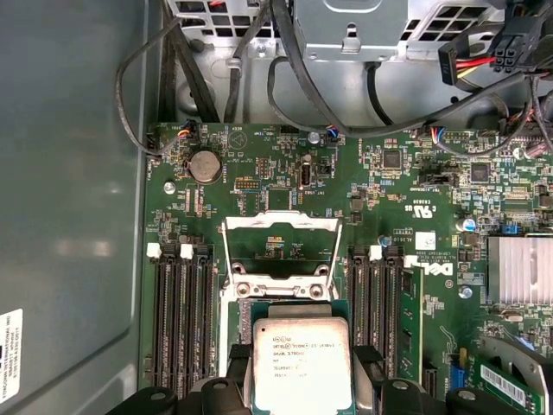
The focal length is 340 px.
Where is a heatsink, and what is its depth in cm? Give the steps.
Pixel: (521, 261)
Edges: (520, 237), (520, 303)
Size in the image = 303 - 237 = 66 px
Real size ≈ 4.1 cm
Distance from the camera = focal length * real size / size in the image = 340 * 4.1 / 66 = 21.1 cm
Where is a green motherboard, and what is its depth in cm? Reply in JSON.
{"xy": [419, 211], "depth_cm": 22.3}
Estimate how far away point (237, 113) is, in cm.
24.3
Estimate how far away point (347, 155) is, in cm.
22.6
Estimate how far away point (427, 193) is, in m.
0.224
